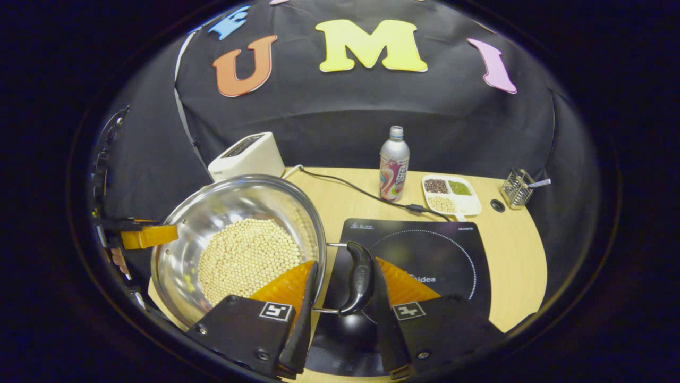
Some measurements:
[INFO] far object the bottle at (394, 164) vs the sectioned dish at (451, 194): sectioned dish
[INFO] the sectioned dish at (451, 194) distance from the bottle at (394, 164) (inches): 8.3
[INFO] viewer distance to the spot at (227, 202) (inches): 9.1
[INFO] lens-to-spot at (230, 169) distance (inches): 12.8
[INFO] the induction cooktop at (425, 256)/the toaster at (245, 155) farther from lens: toaster
